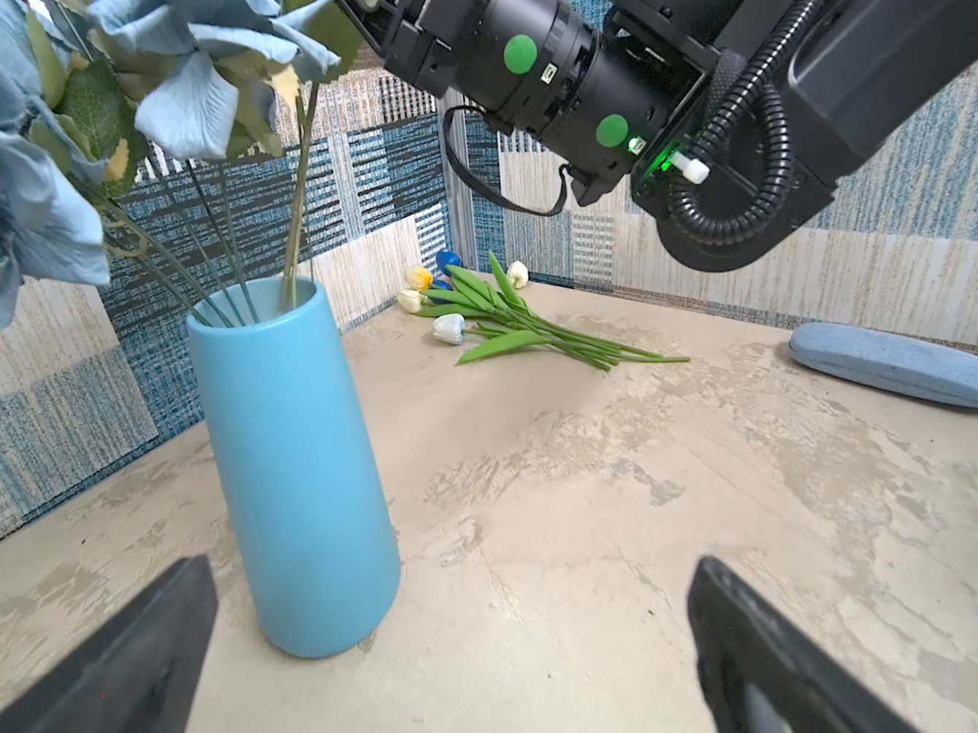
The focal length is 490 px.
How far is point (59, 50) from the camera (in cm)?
19.8
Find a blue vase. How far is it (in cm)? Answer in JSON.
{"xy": [300, 480], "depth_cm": 26.6}
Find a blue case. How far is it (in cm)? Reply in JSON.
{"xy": [904, 365], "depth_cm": 45.0}
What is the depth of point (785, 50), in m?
0.207
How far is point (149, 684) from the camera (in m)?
0.074
